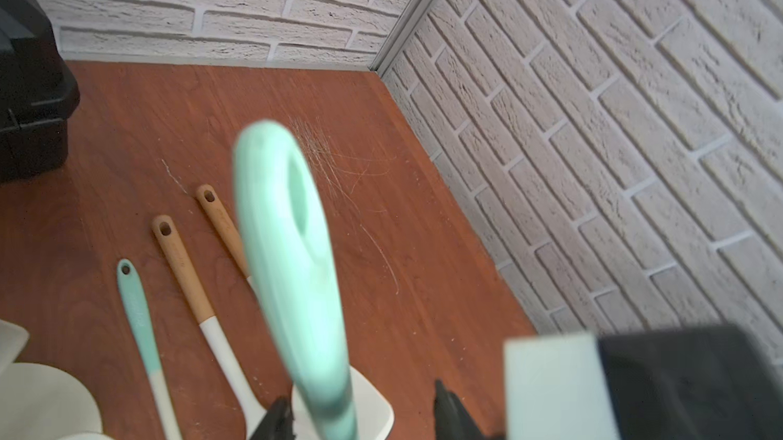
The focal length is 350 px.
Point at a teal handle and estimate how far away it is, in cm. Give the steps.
Location: (129, 284)
Endpoints: (122, 259), (156, 371)
Size in the image = √((156 - 122)² + (371 - 259)²) = 117 px
True size ≈ 11.2 cm
Depth = focal length · true size / size in the image = 350 · 11.2 / 117 = 33.5 cm
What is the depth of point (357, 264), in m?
0.51
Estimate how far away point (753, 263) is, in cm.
45.8
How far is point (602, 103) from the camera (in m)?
0.54
